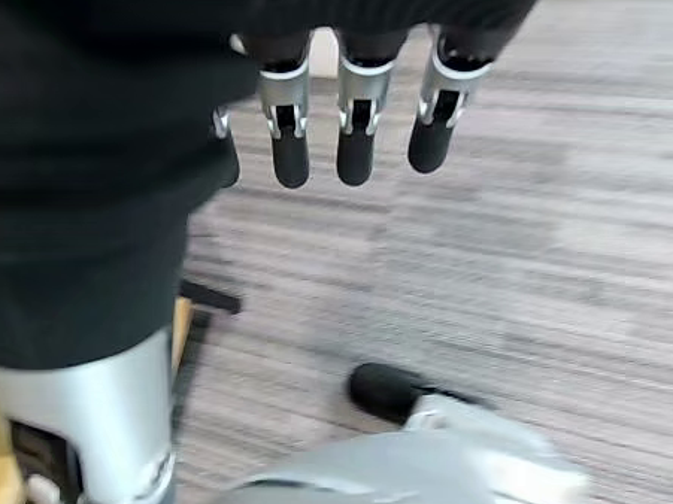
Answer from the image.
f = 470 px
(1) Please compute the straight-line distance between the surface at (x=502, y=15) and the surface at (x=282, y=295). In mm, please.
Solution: ~601 mm
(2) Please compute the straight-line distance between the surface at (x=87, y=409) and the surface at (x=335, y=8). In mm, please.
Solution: ~63 mm
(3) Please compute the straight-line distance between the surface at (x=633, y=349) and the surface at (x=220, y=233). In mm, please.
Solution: ~542 mm
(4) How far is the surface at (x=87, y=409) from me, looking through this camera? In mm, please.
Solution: ~60 mm
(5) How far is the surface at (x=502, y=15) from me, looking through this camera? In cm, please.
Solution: ~7.0 cm
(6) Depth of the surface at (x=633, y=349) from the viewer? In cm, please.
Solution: ~58.8 cm
